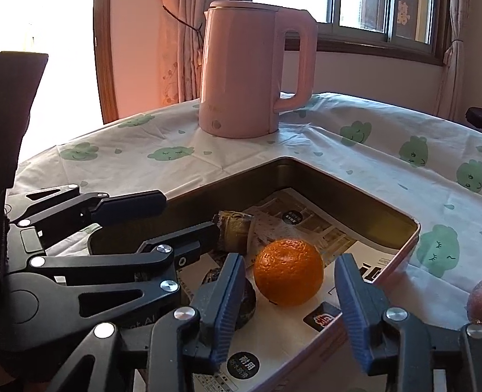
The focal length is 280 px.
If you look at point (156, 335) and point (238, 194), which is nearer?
point (156, 335)

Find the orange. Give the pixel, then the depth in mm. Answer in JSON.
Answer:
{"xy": [288, 272], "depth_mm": 160}

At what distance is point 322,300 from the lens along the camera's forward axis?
175mm

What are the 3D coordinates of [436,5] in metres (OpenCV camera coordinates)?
(1.441, -1.505, 1.355)

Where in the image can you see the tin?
(412, 234)

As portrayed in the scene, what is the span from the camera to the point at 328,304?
171 mm

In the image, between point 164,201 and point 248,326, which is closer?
point 248,326

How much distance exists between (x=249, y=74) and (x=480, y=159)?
0.358 m

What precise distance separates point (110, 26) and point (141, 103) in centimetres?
34.6

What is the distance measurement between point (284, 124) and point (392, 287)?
0.362m

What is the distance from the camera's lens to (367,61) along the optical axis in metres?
1.335

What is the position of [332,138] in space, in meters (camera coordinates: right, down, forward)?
(0.136, -0.087, 0.394)

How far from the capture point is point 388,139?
1.186 feet

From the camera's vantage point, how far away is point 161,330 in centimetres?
7.3

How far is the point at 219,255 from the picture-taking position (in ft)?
0.721

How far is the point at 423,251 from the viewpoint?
20.2cm

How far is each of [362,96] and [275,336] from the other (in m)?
1.604

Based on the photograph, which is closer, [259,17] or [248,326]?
[248,326]

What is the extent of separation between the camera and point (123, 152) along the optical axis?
0.386 metres
